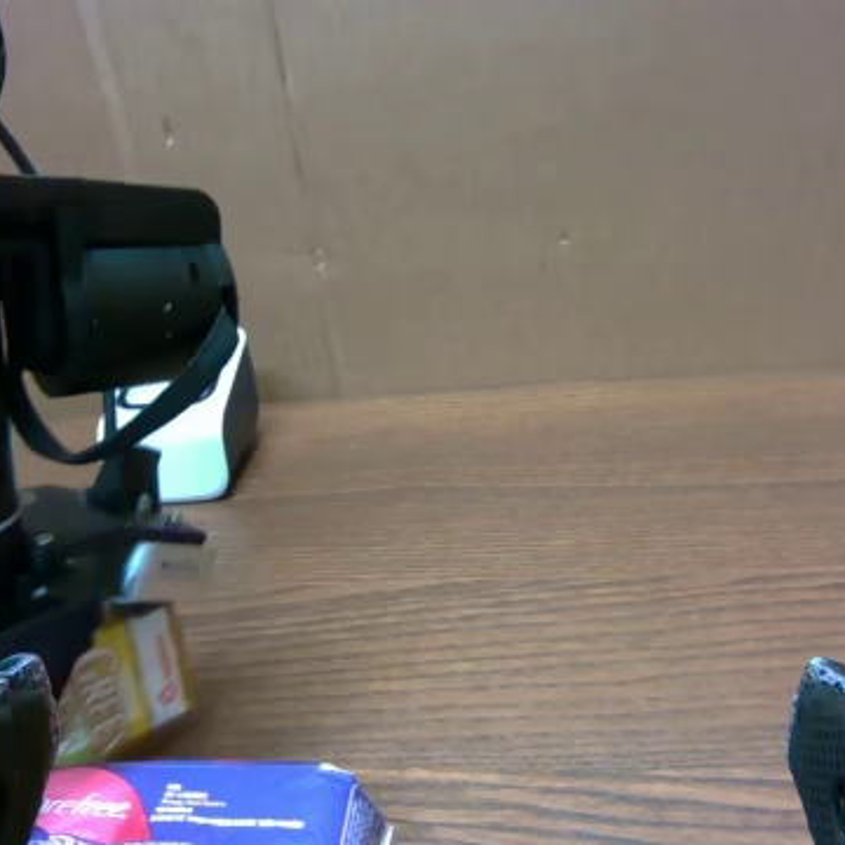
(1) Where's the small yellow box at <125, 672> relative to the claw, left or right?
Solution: The answer is left.
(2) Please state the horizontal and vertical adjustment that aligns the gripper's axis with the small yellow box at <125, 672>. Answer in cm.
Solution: Shift 11.5 cm left and 14.3 cm down.
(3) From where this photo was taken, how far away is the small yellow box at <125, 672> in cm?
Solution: About 29.7 cm.
